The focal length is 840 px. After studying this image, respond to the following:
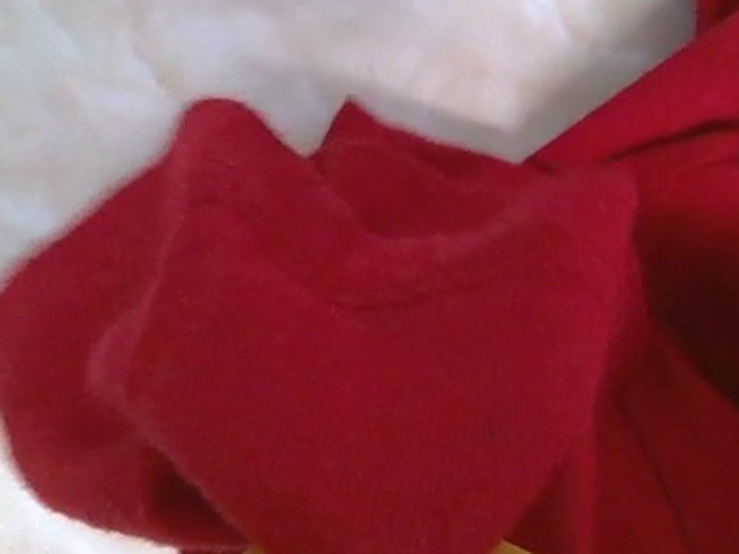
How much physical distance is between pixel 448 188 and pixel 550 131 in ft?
0.153

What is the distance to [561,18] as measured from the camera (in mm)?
212

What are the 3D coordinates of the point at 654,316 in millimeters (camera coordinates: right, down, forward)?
(70, 10, 203)

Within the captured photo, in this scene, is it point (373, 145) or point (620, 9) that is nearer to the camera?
point (373, 145)

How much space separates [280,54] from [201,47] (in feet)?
0.061

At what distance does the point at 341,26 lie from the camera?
20.2 centimetres

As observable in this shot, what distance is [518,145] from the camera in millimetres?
207

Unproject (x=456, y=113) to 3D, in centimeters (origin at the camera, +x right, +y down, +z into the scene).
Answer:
(2.2, -4.0, 20.5)

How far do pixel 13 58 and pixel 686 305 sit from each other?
16.7 centimetres

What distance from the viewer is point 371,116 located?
0.197 meters

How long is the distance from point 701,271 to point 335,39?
4.06 inches

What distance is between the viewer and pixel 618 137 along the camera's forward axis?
193 millimetres

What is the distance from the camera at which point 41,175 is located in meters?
0.189

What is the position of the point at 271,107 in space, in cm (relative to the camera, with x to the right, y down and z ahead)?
(-2.3, -4.0, 19.8)

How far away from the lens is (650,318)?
0.663ft

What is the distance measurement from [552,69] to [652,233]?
0.049m

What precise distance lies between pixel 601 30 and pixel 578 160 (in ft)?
0.139

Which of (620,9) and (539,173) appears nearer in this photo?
(539,173)

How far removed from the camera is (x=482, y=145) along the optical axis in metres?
0.206

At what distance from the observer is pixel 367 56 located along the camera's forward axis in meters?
0.203
